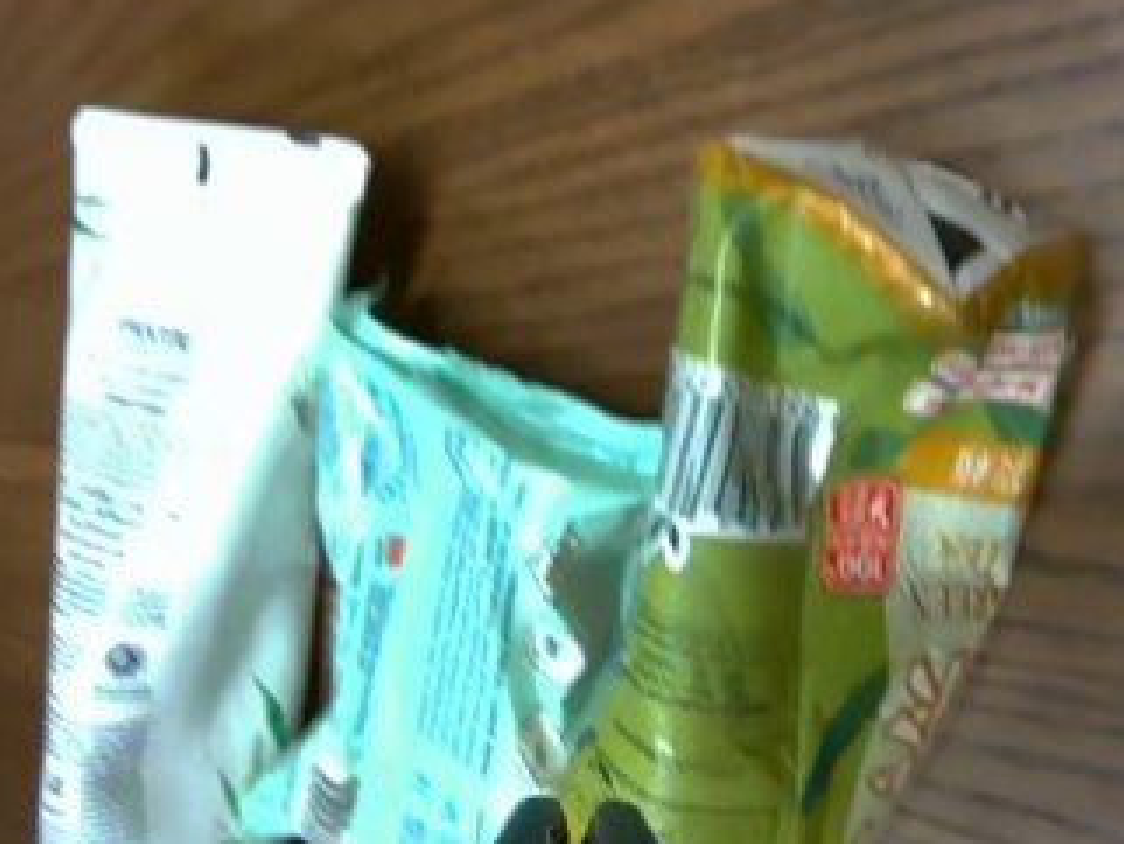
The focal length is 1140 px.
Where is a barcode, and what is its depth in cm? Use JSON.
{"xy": [747, 429], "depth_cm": 13.1}
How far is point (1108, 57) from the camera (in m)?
0.160
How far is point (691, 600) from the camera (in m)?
0.134
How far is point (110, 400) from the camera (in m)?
0.223
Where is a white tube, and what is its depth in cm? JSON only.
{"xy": [211, 201], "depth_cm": 21.8}
